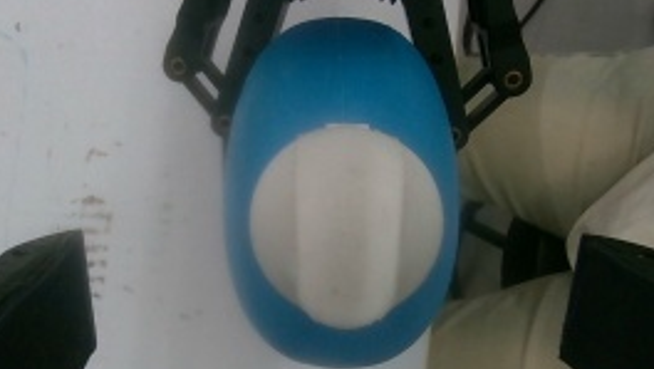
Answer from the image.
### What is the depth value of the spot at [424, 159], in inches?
4.5 inches

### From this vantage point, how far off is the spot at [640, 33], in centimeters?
102.9 centimeters

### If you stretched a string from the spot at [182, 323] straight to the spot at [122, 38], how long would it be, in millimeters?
207 millimeters

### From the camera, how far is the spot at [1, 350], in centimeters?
6.4 centimeters

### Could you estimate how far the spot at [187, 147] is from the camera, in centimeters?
37.0 centimeters

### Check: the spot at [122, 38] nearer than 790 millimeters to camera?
Yep

